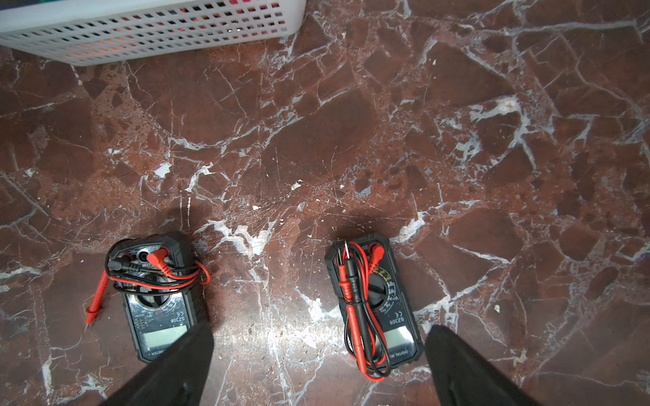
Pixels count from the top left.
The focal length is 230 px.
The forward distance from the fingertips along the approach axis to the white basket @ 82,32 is 0.176 m.
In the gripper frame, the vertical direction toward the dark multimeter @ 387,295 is down.
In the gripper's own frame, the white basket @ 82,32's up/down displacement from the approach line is 0.124 m up.
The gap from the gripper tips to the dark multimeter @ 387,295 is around 0.141 m.
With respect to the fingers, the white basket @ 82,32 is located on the left.
